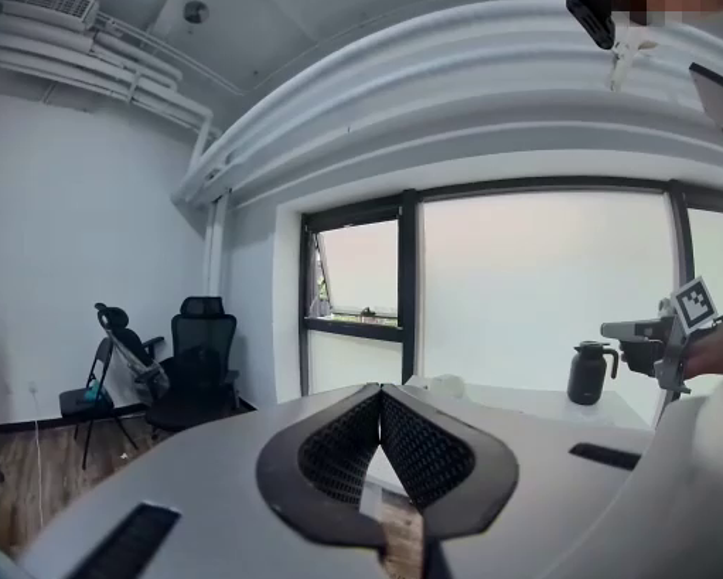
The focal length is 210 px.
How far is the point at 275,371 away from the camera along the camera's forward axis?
60.23 inches

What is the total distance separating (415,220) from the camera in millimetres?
1205

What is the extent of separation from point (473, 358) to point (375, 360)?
649 mm

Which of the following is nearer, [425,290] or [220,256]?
[425,290]

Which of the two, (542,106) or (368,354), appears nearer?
(542,106)

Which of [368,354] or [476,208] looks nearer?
[476,208]

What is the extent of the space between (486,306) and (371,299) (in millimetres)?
815

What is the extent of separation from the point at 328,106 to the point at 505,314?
4.565 ft

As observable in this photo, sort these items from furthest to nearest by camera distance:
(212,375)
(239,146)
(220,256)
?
1. (220,256)
2. (212,375)
3. (239,146)

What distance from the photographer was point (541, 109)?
59.5 centimetres

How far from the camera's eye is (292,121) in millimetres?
884

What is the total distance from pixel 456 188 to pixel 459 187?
0.018 meters

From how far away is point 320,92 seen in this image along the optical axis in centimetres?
69.2

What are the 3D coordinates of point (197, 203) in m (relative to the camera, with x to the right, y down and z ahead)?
(-1.561, -0.792, 1.677)

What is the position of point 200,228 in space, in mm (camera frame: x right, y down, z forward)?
(-1620, -588, 1835)

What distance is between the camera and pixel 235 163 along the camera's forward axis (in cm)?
121.0

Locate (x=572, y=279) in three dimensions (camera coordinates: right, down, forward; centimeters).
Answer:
(111.1, -4.1, 83.5)

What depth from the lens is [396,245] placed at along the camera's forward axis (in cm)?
142.4

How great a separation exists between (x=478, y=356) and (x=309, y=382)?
1.390 m

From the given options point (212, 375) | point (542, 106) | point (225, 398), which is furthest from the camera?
point (212, 375)

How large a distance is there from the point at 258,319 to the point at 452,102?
1.860 meters

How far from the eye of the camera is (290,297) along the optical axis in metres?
1.635

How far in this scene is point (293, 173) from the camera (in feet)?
4.548
